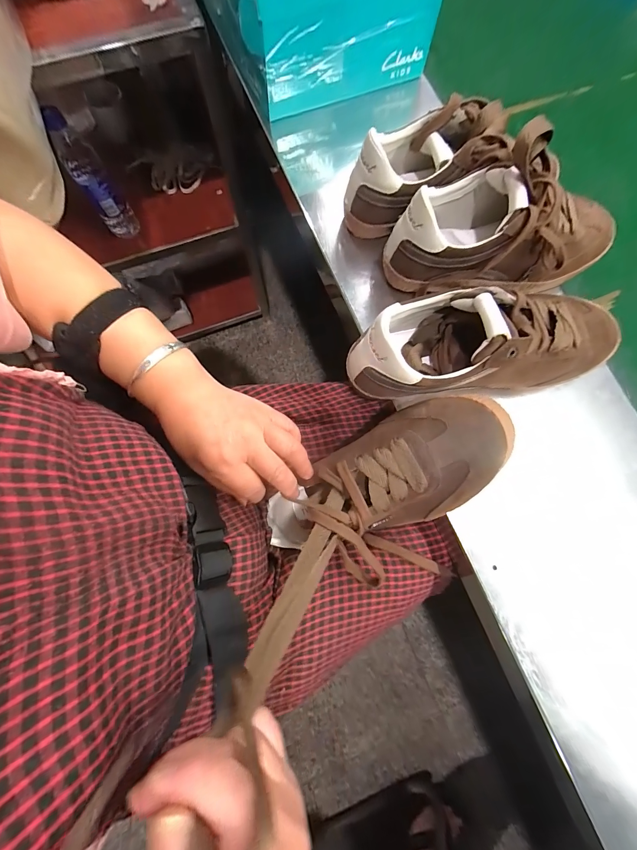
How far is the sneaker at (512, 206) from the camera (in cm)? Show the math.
Edge pixels: (390, 233), (615, 233)
Physical size across the line of sight ≈ 21.7 cm
Size in pixels = 615 - 390 = 225 px
Focal length ≈ 320 px
Depth = focal length × physical size / size in pixels = 320 × 21.7 / 225 = 30.9 cm
